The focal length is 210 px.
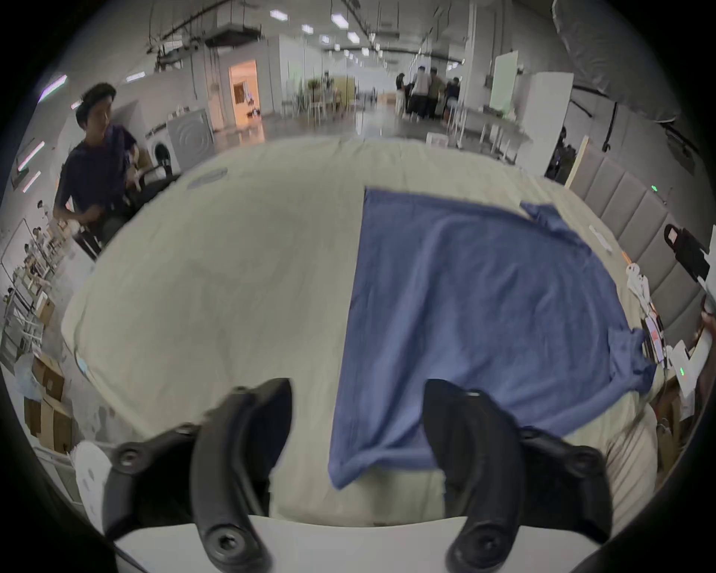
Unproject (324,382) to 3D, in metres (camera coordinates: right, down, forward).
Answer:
(-0.033, 0.094, 0.195)

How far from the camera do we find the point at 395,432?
16.4cm

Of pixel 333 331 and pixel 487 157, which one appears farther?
pixel 487 157

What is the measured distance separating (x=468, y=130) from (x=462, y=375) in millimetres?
6089

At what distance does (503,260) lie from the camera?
0.309 meters

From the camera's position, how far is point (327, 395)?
18.7 cm

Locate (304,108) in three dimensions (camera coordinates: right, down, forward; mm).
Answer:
(-1418, -4726, 4180)

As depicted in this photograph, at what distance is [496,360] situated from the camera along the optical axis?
0.203m

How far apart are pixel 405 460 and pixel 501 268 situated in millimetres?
306

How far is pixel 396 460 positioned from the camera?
147 mm

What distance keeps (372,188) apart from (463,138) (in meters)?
4.620

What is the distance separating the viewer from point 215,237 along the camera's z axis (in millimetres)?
336

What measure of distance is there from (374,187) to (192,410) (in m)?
0.507

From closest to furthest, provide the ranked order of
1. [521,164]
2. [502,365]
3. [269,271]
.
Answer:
[502,365]
[269,271]
[521,164]

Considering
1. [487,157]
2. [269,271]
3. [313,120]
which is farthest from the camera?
[313,120]

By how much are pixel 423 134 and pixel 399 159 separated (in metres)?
3.828

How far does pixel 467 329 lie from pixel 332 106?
6385mm

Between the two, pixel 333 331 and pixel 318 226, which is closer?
pixel 333 331

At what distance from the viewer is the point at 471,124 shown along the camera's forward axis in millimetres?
3721

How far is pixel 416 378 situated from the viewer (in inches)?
7.77

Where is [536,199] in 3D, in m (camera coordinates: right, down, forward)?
(0.616, -0.306, 0.521)

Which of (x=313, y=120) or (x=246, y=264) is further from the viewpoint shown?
(x=313, y=120)

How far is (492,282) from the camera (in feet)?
0.907
